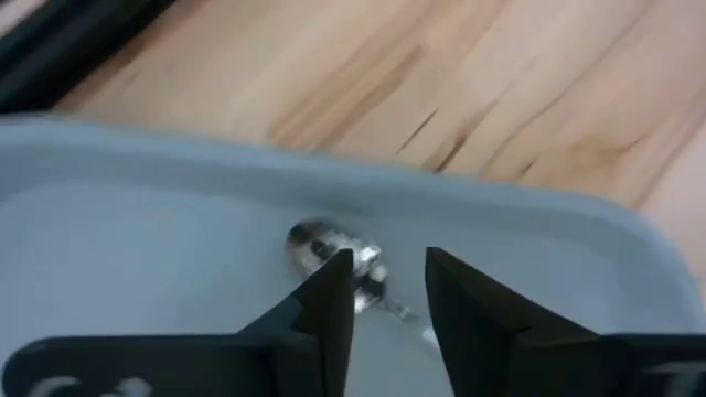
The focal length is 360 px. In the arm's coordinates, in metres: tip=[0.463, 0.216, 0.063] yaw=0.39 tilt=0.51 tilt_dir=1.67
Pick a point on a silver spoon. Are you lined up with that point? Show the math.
Silver spoon: at (317, 238)
Where the gripper would land: (361, 260)
Offset right in the image ≈ -0.021 m
Offset up in the image ≈ 0.010 m
Image right, in the arm's axes = (cos(yaw), sin(yaw)) = (cos(0.39), sin(0.39)) = (0.925, 0.380)
Image up, in the arm's axes = (-sin(yaw), cos(yaw)) = (-0.380, 0.925)
Move = offset right · image right + offset up · image up = -0.021 · (0.925, 0.380) + 0.010 · (-0.380, 0.925) = (-0.023, 0.001) m
Goal = tip + move = (0.463, 0.216) + (-0.023, 0.001) = (0.440, 0.217) m
Distance to move = √((-0.023)² + 0.001²) = 0.023 m
Lined up (within 0.02 m)? 0.023 ≥ 0.02, so no
